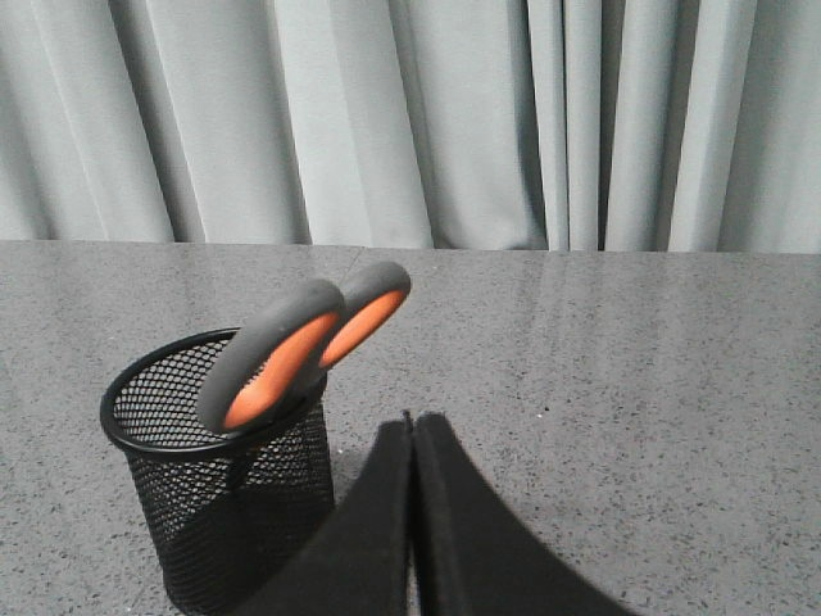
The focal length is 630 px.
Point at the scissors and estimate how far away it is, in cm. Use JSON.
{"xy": [235, 394], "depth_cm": 18.2}
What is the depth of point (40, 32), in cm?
59.3
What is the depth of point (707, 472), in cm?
32.6
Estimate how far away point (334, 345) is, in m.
0.23
